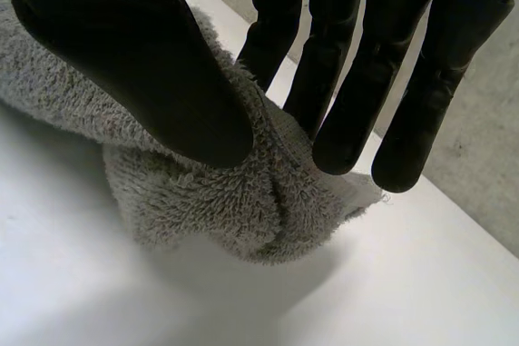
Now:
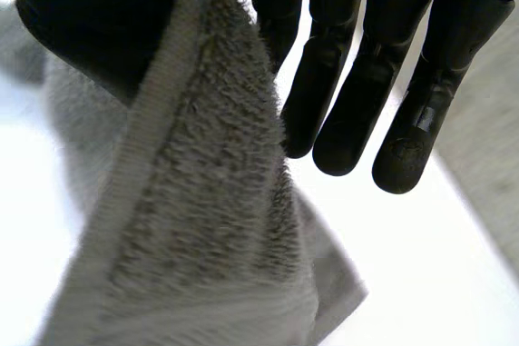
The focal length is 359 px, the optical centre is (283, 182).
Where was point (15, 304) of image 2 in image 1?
out of view
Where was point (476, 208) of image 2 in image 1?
[436, 180]
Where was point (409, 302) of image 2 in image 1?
[419, 280]
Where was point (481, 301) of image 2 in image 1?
[482, 268]
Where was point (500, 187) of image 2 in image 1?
[453, 151]
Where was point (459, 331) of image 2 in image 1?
[479, 302]
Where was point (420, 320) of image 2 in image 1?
[439, 297]
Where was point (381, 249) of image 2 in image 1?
[365, 226]
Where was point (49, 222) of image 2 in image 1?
out of view
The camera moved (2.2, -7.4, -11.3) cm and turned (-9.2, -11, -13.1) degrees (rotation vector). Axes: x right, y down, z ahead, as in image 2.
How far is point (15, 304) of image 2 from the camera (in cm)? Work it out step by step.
In image 1: out of view, so can't triangulate
Depth by eye: about 24.0 cm
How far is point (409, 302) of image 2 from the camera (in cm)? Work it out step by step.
In image 1: (419, 280)
Lens distortion: small
Without the rotation = (419, 280) rotated by (9.2, 11, 13.1) degrees = (476, 264)
Parallax in x = 476 - 409 = 67 px
Pixels from centre = 476 - 283 = 193 px
Depth = (focal length * move right - pixels from centre * move ahead) / parallax = (359 * 2.2 - 193 * (-11.3)) / 67 = (789.8 - (-2180.9)) / 67 = 2970.7 / 67 = 44.3 cm
